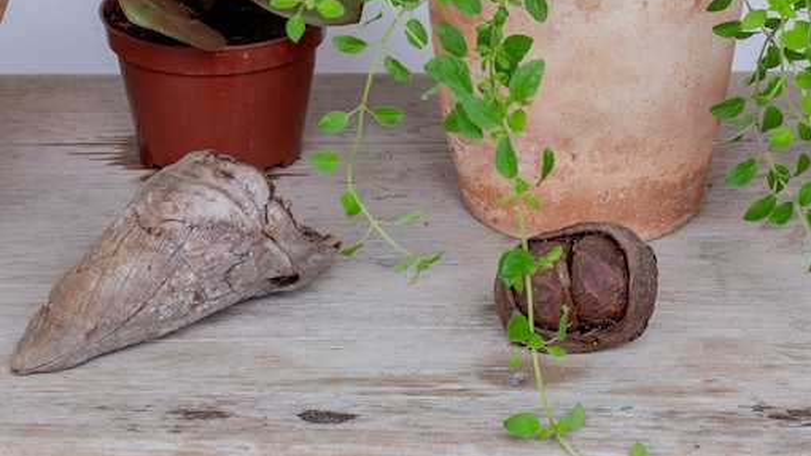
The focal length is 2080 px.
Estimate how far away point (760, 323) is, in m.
0.824
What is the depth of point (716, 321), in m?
0.826
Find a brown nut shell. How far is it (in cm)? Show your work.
Pixel: (589, 286)
Opposite edges: (496, 307), (657, 272)
Apparent span = sqrt((657 - 496)^2 + (307 - 272)^2) = 165 px
Physical span: about 6.3 cm
Distance from the camera = focal length * physical span / apparent span = 2080 * 6.3 / 165 = 79.4 cm
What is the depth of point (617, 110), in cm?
85.0
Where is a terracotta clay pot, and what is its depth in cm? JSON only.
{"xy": [620, 69], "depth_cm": 84.2}
